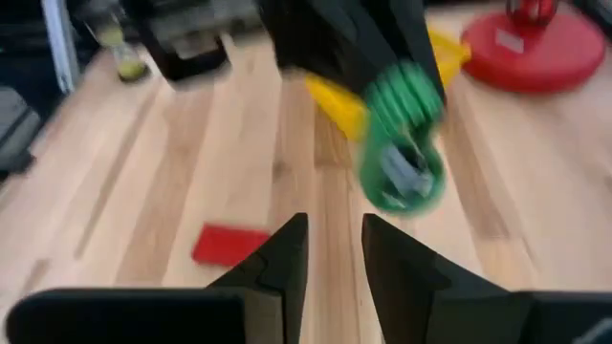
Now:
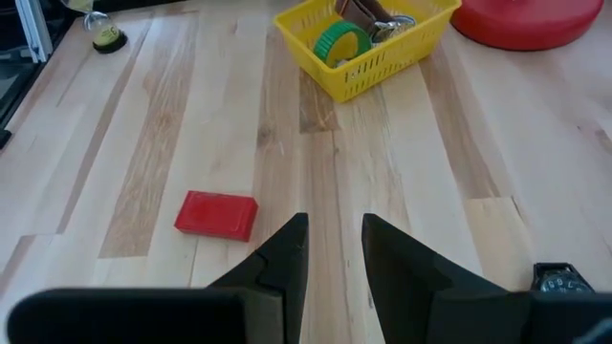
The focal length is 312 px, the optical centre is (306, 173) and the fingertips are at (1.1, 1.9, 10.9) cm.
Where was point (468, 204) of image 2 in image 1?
[478, 242]
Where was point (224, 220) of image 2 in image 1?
[238, 251]
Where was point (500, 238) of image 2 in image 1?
[511, 278]
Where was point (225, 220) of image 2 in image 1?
[240, 251]
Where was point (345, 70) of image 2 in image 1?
[360, 108]
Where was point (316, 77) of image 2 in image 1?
[331, 114]
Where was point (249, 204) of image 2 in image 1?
[263, 237]
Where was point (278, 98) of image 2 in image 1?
[294, 134]
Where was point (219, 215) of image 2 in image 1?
[233, 247]
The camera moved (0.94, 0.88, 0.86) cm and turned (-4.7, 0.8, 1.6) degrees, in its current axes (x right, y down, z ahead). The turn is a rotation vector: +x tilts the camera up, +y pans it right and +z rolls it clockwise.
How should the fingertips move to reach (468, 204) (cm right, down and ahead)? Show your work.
Same point in image 1: (478, 242)
Lens distortion: small
With the camera's turn undone = (478, 242) rotated by (4.7, -0.8, -1.6) degrees = (471, 211)
Shift in y = 211 - 204 = 7 px, too small to triangulate
Depth ≈ 24.7 cm
Right of the camera = (x - centre x) · depth / focal length = (468 - 306) · 24.7 / 312 = 12.8 cm
Down from the camera = (y - centre y) · depth / focal length = (204 - 173) · 24.7 / 312 = 2.5 cm
Offset = (right, down, depth) - fingertips = (12.8, 2.5, 24.7) - (1.1, 1.9, 10.9) = (11.7, 0.6, 13.8) cm
Would closing now pinch that exact spot? no
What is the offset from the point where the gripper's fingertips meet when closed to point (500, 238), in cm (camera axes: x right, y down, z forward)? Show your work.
Same point in image 1: (511, 278)
Lens distortion: small
With the camera's turn undone = (511, 278) rotated by (4.7, -0.8, -1.6) degrees = (503, 244)
Shift in y = 244 - 238 = 6 px, too small to triangulate
Depth ≈ 23.0 cm
Right of the camera ≈ 14.5 cm
Down from the camera ≈ 4.9 cm
Offset = (right, down, depth) - fingertips = (14.5, 4.9, 23.0) - (1.1, 1.9, 10.9) = (13.4, 3.0, 12.1) cm
Would closing now pinch that exact spot? no
